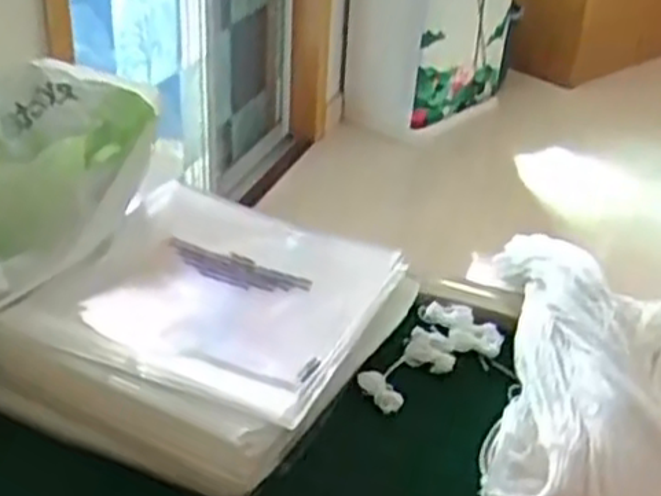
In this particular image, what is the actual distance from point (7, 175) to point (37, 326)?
157mm

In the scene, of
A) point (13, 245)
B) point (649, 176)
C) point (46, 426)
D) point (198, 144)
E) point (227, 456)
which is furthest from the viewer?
point (649, 176)

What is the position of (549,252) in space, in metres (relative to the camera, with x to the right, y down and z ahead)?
(0.158, 0.003, 0.635)

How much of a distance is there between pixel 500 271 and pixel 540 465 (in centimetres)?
25.0

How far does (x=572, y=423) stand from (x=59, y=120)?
0.447 metres

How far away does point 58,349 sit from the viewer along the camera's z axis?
534 mm

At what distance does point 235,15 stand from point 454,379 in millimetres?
2323

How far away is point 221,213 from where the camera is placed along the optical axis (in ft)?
2.278

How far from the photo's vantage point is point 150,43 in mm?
2000

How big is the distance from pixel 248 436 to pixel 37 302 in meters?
0.188

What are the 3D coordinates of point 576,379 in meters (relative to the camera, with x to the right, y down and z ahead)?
(0.143, 0.077, 0.511)

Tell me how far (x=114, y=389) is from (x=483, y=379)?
0.256 m

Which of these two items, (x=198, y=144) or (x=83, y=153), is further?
(x=198, y=144)

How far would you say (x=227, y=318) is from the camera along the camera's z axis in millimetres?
576

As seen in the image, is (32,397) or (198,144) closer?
(32,397)

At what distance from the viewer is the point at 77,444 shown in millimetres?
525

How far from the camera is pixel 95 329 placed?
54.7cm

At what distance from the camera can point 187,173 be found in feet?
8.321

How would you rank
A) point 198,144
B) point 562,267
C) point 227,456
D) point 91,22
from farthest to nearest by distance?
point 198,144 > point 91,22 > point 562,267 > point 227,456

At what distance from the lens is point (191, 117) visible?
2.372m

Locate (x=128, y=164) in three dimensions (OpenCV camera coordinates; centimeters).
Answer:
(-15.0, -6.2, 64.3)

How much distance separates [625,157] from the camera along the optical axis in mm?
2765

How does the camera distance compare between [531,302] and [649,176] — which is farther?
[649,176]
